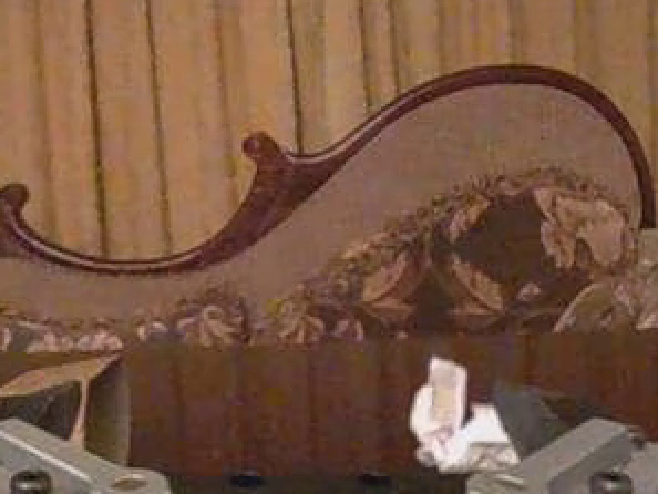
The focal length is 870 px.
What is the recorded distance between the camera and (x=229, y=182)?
93.76 inches

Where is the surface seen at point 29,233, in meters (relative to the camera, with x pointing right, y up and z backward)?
(-0.659, 0.029, -1.863)

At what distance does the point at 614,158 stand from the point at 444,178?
0.36 metres

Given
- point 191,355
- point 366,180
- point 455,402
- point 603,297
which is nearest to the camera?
point 455,402

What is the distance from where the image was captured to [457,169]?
1.75 m

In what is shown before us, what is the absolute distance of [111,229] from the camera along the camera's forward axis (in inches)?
94.28

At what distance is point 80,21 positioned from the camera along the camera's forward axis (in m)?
2.29

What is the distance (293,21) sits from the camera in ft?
7.56

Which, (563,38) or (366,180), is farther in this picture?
(563,38)

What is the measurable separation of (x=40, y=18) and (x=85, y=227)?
58.9cm

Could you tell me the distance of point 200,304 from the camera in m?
1.68

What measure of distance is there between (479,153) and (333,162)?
305 millimetres

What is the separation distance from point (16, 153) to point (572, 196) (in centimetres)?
152.3

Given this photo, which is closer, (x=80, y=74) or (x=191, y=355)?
(x=191, y=355)

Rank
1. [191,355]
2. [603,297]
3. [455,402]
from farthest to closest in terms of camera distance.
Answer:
[603,297] > [191,355] > [455,402]

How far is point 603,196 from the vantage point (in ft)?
5.29

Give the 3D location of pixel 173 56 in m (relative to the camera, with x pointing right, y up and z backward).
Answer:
(-0.423, 0.521, -2.319)

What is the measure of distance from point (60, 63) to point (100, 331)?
983 millimetres

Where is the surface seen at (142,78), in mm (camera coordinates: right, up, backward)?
(-510, 463, -2326)

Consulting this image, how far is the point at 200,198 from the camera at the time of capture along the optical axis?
239.1 cm

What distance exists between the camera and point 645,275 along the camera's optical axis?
148.4 cm

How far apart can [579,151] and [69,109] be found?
1.34 metres

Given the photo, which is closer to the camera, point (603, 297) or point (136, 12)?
point (603, 297)
